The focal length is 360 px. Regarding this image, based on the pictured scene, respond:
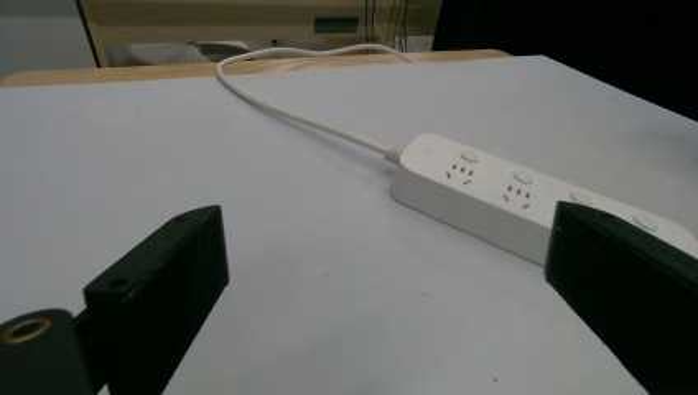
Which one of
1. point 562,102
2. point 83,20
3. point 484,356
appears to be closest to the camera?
point 484,356

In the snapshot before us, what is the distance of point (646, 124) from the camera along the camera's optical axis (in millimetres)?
468

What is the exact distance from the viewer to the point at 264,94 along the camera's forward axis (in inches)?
15.27

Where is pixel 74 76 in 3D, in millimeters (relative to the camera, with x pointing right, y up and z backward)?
(-297, 131, -383)

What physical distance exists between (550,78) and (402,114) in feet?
1.097

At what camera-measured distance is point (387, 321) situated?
7.62 inches

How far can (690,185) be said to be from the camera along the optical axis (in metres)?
0.355

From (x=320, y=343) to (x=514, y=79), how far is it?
510mm

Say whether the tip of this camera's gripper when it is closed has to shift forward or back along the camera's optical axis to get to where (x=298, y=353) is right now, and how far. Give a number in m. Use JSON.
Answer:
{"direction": "forward", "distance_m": 0.060}

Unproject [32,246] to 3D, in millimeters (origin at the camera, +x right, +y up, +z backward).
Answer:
(-181, -27, -202)

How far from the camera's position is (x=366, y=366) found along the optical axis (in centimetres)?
17.4

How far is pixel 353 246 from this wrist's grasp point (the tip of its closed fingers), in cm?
12.3

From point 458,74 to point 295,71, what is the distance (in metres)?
0.238

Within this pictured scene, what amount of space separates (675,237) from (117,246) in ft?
1.167

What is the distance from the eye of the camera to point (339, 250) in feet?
0.750

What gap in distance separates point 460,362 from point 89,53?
55.86 inches

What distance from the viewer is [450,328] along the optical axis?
0.641 feet

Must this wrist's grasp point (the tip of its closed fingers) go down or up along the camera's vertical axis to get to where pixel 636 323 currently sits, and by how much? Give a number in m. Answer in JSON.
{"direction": "down", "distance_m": 0.017}

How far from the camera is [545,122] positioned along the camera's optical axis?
0.428m

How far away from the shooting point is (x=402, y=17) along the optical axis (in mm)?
1604

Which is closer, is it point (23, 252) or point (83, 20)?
point (23, 252)

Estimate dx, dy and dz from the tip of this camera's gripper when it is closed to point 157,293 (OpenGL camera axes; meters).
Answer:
(-0.045, -0.010, 0.047)

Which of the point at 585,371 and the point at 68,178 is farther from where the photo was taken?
the point at 68,178

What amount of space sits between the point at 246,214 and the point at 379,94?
0.252 metres

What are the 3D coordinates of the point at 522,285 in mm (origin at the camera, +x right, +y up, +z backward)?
(110, -56, -226)

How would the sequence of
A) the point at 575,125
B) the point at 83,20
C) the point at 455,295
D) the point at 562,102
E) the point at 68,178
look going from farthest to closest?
the point at 83,20 → the point at 562,102 → the point at 575,125 → the point at 68,178 → the point at 455,295
